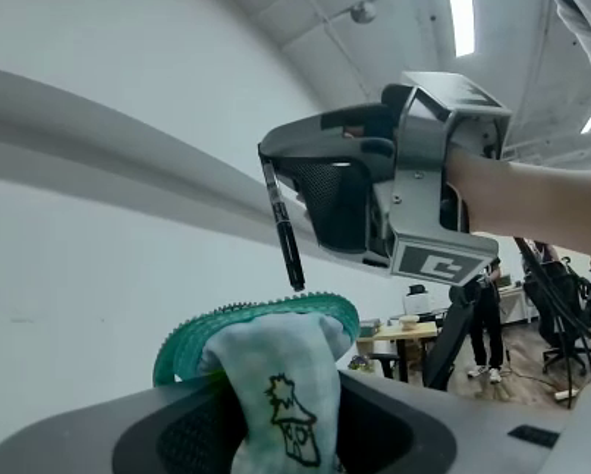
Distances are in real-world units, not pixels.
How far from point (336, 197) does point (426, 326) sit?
2.049 metres

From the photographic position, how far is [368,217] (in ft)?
0.551

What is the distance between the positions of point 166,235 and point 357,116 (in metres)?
0.605

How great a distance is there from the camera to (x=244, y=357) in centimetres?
8.1

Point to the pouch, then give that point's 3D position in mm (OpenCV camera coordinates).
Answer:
(288,455), at (-2, 91, 67)

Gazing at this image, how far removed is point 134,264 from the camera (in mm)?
480

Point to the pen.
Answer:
[285,235]

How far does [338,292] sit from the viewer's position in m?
1.553

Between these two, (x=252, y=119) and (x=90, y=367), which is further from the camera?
(x=252, y=119)

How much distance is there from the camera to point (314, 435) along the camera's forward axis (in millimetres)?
68

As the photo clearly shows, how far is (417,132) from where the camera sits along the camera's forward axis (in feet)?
0.399

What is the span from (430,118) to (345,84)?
261.5 cm

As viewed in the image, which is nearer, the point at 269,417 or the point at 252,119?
the point at 269,417

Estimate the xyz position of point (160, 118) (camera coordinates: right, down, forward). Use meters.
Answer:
(-0.338, -0.313, 0.486)

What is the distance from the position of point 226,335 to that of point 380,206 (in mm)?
111

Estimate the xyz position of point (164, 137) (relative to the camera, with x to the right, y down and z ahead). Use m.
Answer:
(-0.329, -0.264, 0.501)

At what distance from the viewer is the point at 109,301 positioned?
15.82 inches

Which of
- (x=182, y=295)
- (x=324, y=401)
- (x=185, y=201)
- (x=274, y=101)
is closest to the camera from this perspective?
(x=324, y=401)

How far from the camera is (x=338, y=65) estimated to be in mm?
1931
